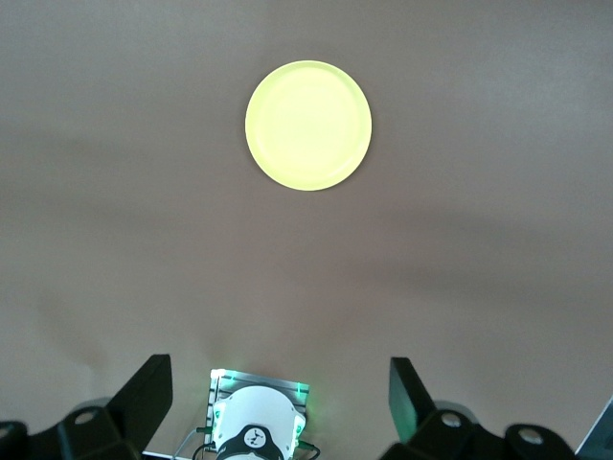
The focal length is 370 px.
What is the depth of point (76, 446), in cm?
9.5
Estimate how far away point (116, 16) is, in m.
0.52
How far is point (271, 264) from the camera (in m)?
0.64
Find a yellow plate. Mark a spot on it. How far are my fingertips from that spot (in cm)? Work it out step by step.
Where the fingertips would meet: at (284, 366), depth: about 16.4 cm
Yellow plate: at (307, 120), depth: about 55.2 cm
Ahead = object depth - fingertip depth = 55.2 - 16.4 = 38.8 cm
Right of the fingertips: about 0.9 cm
Down from the fingertips: about -22.5 cm
Straight-line distance = sqrt(ahead^2 + right^2 + down^2) = sqrt(38.8^2 + 0.9^2 + (-22.5)^2) = 44.9 cm
